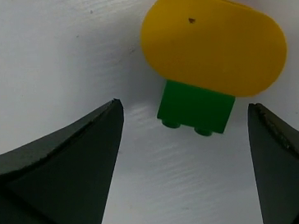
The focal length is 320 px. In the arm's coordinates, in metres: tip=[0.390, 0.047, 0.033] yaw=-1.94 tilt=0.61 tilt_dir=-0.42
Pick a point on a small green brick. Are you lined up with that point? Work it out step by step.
Small green brick: pixel (196, 107)
Going straight down, the gripper lands at: (184, 109)
Gap right in the image ≈ 0.006 m
Gap up in the image ≈ 0.002 m
Image right, in the arm's axes = (cos(yaw), sin(yaw)) = (cos(-1.94), sin(-1.94)) = (-0.361, -0.933)
Image up, in the arm's axes = (-sin(yaw), cos(yaw)) = (0.933, -0.361)
Move = gap right * image right + gap up * image up = 0.006 * (-0.361, -0.933) + 0.002 * (0.933, -0.361) = (0.000, -0.006) m
Goal = tip + move = (0.390, 0.047) + (0.000, -0.006) = (0.390, 0.041) m
Length of the move = sqrt(0.000^2 + (-0.006)^2) = 0.006 m
Lined up (within 0.02 m)? 0.006 < 0.02, so yes
